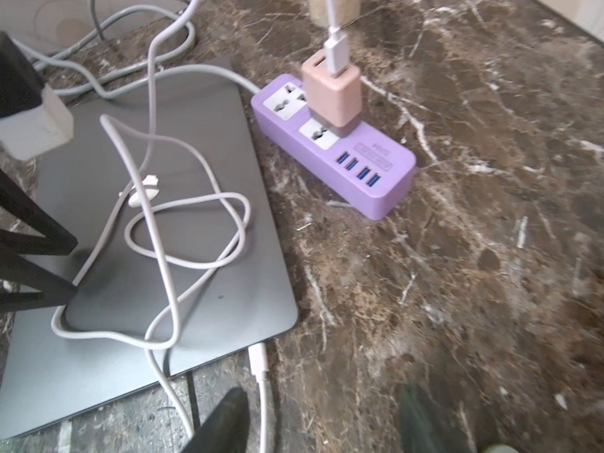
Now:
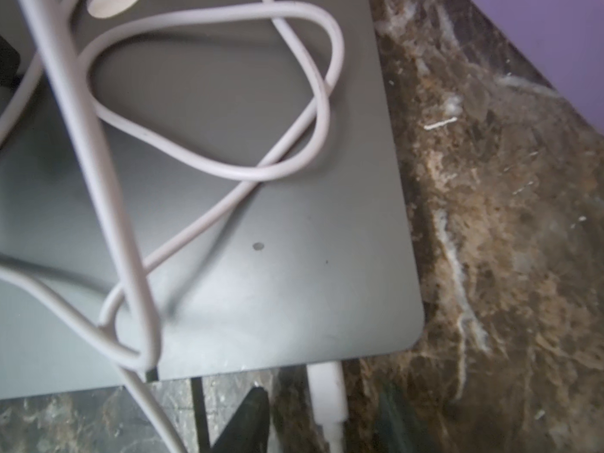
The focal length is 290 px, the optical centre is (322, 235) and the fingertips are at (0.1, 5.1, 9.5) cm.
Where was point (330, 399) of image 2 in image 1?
[258, 361]
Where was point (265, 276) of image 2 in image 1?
[224, 310]
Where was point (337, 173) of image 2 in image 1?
[252, 258]
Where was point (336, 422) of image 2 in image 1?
[262, 371]
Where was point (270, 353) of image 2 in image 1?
[230, 346]
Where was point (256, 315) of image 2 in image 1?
[221, 329]
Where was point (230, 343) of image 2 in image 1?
[209, 345]
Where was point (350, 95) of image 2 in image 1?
[256, 224]
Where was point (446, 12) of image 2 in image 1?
[301, 178]
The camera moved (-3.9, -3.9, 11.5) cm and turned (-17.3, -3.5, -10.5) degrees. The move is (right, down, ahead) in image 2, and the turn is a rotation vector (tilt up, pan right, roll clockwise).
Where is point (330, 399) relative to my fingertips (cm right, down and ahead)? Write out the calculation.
In image 1: (258, 361)
Lens distortion: small
Corrected for the turn = (258, 361) rotated by (17.3, 3.5, 10.5) degrees = (268, 255)
Disparity in y = 255 - 399 = -144 px
Pixels from centre = 255 - 235 = 20 px
Depth = (focal length * move down - pixels from centre * move ahead) / disparity = (290 * (-3.9) - 20 * 11.5) / (-144) = (-1131 - 230) / (-144) = -1361 / (-144) = 9.5 cm
Right of the camera ≈ 0.2 cm
Down from the camera ≈ 5.0 cm
Offset = (right, down, depth) - fingertips = (0.2, 5.0, 9.5) - (0.1, 5.1, 9.5) = (0.1, -0.1, 0.0) cm
Is that point where the fingertips would close? yes
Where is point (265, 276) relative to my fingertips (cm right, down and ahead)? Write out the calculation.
In image 1: (224, 310)
Lens distortion: small, but non-square pixels can throw off triangulation
Estimated depth ≈ 9.7 cm
Right of the camera = (x - centre x) * depth / focal length = (265 - 322) * 9.7 / 290 = -1.9 cm
Down from the camera = (y - centre y) * depth / focal length = (276 - 235) * 9.7 / 290 = 1.4 cm
Offset = (right, down, depth) - fingertips = (-1.9, 1.4, 9.7) - (0.1, 5.1, 9.5) = (-2.0, -3.7, 0.2) cm
Is that point where the fingertips would close? no
